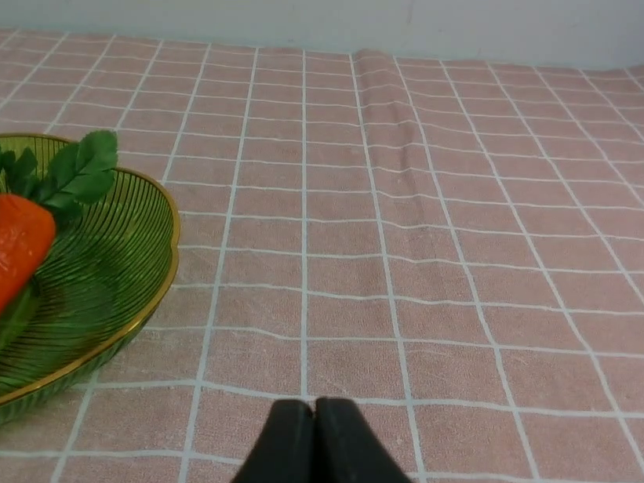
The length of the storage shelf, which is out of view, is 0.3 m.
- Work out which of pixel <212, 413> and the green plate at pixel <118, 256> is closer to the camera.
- pixel <212, 413>
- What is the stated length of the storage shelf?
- 0.3 m
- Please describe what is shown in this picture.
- A green dish with a gold-coloured rim, holding an orange item with green leaves, rests on a pinkish surface with a pale grid pattern, while the dark tips of a gripper appear at the bottom edge.
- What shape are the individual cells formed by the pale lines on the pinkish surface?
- Roughly rectangular
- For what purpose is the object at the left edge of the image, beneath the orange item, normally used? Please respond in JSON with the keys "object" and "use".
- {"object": "bowl", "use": "holding or serving food"}
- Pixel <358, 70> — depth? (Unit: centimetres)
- ~70.0 centimeters
